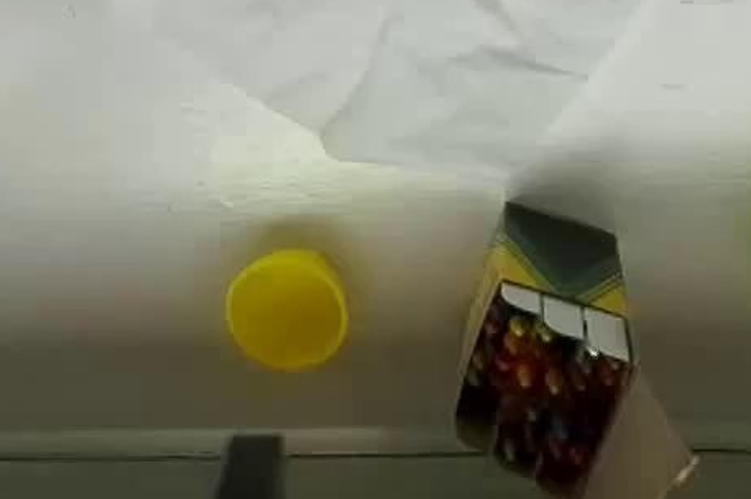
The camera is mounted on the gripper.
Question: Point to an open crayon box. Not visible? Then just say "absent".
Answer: [551, 365]

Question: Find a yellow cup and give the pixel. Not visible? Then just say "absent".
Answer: [286, 311]

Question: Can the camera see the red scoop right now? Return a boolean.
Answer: false

